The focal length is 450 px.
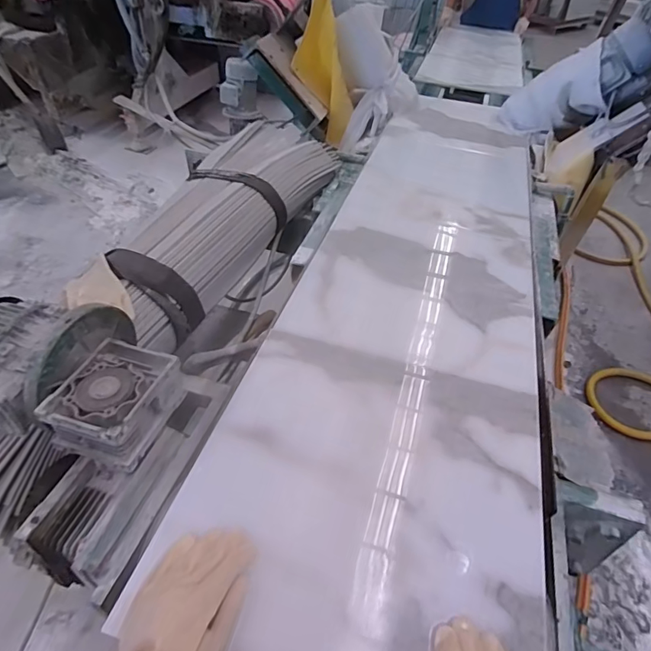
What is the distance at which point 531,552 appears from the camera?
554 millimetres

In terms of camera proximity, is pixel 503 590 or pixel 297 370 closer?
pixel 503 590

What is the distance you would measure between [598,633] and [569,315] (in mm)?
1188

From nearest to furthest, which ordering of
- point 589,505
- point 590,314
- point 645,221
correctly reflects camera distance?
1. point 589,505
2. point 590,314
3. point 645,221

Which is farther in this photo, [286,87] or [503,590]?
[286,87]

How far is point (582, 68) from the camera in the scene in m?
1.26

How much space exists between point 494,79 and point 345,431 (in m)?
1.81

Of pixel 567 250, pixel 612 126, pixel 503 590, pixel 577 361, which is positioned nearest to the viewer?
pixel 503 590

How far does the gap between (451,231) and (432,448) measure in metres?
0.58

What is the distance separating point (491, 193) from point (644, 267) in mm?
1517

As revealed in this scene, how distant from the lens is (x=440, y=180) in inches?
48.10

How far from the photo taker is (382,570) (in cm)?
53.5

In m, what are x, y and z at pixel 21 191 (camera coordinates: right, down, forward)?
(-1.536, -0.684, 2.353)

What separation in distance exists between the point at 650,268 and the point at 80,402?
8.151 ft

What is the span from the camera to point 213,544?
1.783 ft

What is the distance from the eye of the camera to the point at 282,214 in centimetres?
123.8

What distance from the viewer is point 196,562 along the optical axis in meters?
0.52

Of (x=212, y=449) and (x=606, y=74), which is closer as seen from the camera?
(x=212, y=449)

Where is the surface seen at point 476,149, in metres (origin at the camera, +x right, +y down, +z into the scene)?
(0.470, -0.550, 1.367)

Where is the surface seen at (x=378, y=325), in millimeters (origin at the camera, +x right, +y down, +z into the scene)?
(95, -2, 798)

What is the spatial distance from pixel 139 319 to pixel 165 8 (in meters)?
2.09

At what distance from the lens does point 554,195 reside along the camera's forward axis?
128.1 centimetres

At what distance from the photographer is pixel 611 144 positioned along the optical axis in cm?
122.5
